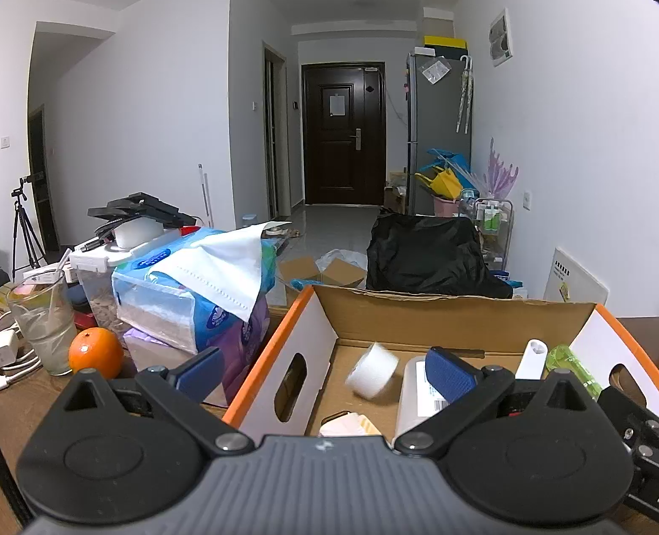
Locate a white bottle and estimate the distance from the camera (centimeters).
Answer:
(416, 395), 18.3 centimeters

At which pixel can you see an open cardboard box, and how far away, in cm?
(411,315), 31.4 cm

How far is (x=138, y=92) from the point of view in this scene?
2204mm

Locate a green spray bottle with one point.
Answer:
(570, 366)

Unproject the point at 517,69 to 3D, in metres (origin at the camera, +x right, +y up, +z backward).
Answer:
(1.106, 1.166, -1.343)

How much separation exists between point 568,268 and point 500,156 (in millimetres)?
1117

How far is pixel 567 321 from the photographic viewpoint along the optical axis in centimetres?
27.7

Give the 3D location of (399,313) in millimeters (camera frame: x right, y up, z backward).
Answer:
(71, -47, -316)

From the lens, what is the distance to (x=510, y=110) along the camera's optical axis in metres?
1.554

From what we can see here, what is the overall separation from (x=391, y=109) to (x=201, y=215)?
303.2 cm

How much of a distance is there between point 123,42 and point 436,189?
3320 millimetres

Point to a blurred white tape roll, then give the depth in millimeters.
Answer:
[371,370], 255 millimeters

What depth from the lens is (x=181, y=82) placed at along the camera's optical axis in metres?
2.155

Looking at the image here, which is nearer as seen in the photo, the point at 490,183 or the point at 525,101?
the point at 525,101

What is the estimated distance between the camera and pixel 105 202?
2.680 metres

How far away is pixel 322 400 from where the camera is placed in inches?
10.41

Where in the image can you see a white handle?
(532,357)

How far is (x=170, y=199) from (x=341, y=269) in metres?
1.798

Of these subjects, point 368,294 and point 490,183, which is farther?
point 490,183

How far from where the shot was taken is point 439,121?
247.0cm

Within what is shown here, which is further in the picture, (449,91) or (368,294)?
(449,91)

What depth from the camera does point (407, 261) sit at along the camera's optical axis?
4.357ft

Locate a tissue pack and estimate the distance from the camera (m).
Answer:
[191,286], 0.225 m
